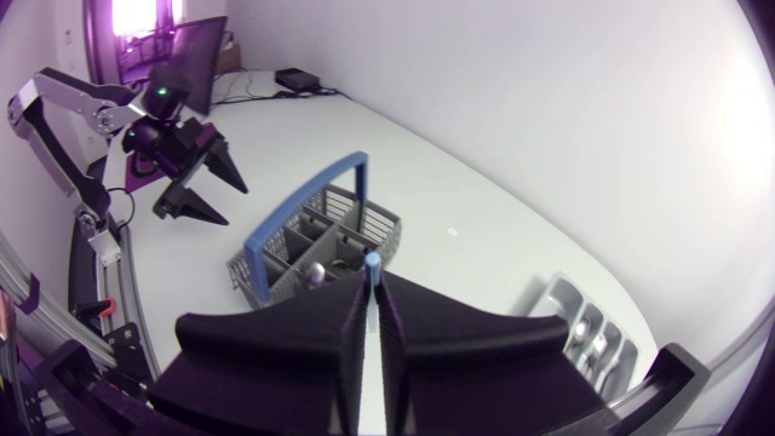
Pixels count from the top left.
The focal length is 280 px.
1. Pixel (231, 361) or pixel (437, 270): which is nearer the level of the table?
pixel (437, 270)
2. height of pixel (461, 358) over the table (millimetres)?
360
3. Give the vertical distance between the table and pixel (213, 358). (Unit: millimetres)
354
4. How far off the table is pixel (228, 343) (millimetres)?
358
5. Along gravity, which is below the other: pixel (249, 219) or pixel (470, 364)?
pixel (249, 219)
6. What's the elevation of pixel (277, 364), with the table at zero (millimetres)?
356
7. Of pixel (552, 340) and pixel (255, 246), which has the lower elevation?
pixel (255, 246)
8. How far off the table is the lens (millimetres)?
405
